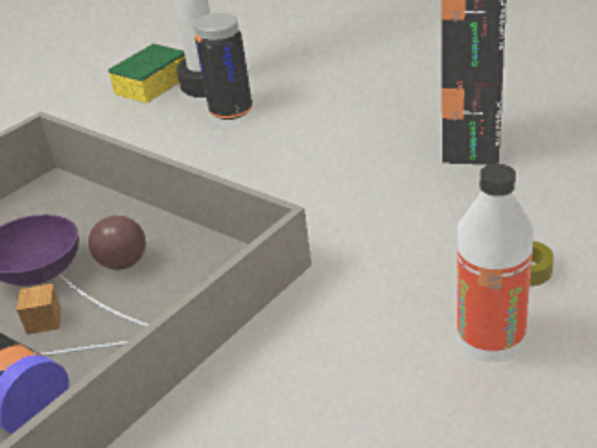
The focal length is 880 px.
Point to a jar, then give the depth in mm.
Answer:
(223, 65), 1170 mm

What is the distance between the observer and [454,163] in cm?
108.0

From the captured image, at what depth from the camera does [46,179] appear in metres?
1.14

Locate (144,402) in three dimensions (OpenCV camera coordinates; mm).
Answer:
(-132, 158, 798)

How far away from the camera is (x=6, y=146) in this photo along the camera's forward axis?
3.583ft

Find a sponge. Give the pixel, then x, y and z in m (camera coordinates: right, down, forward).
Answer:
(146, 72), at (-0.203, -0.206, 1.267)

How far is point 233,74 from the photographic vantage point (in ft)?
3.87

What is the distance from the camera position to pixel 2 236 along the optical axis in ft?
3.25

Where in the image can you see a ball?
(117,242)

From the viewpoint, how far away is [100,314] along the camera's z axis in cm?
91.7

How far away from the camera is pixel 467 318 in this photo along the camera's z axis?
2.582 ft

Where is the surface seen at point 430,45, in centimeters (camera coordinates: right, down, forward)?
(20.6, -27.5, 135.9)

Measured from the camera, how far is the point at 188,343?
823mm
